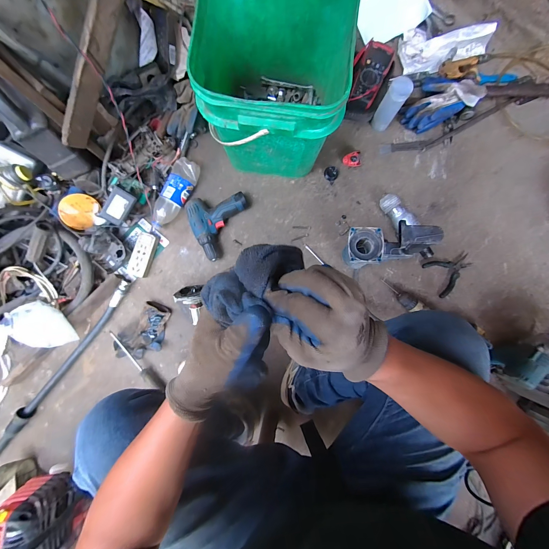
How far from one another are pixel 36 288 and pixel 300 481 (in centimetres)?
85.2

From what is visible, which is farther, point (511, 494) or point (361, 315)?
point (511, 494)

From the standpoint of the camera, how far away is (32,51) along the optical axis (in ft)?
1.853

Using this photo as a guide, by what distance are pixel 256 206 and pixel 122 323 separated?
0.539 m

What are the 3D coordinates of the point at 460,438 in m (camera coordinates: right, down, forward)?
(0.209, 0.185, 0.291)

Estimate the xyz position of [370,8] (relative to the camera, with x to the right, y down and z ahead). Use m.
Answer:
(0.310, -0.856, 0.833)

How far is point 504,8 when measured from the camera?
0.760 m

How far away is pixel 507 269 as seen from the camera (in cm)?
79.3

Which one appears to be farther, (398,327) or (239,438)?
(239,438)

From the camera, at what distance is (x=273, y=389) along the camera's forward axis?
0.767 metres

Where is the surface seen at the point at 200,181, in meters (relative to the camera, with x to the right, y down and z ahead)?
(-0.229, -0.288, 0.803)

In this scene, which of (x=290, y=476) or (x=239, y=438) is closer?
(x=290, y=476)

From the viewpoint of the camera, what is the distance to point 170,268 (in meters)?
0.789

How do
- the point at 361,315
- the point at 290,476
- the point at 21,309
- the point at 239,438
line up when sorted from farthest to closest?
1. the point at 21,309
2. the point at 239,438
3. the point at 290,476
4. the point at 361,315

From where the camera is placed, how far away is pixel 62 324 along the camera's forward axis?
719 millimetres

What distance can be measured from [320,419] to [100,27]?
1035 mm

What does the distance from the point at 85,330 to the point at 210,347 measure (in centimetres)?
73.5

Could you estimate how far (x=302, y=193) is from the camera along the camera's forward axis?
2.603ft

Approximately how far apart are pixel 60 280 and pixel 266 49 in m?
0.872

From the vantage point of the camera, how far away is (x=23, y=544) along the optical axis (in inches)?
18.83

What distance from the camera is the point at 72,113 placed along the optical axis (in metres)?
0.557

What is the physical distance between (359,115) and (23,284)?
1091mm

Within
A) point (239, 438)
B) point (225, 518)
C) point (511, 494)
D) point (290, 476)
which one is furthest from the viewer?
point (239, 438)
